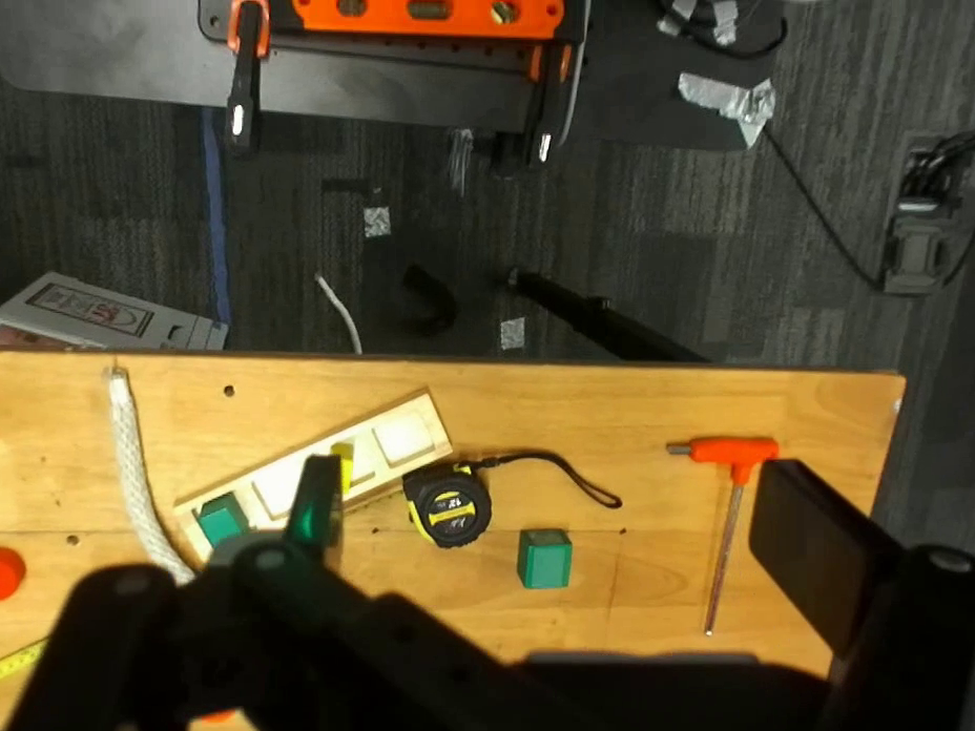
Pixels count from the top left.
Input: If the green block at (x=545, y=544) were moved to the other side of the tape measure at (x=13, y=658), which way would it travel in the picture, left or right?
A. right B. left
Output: B. left
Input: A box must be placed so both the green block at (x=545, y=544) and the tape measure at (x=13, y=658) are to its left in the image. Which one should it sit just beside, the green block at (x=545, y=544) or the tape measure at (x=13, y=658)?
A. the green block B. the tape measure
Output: A. the green block
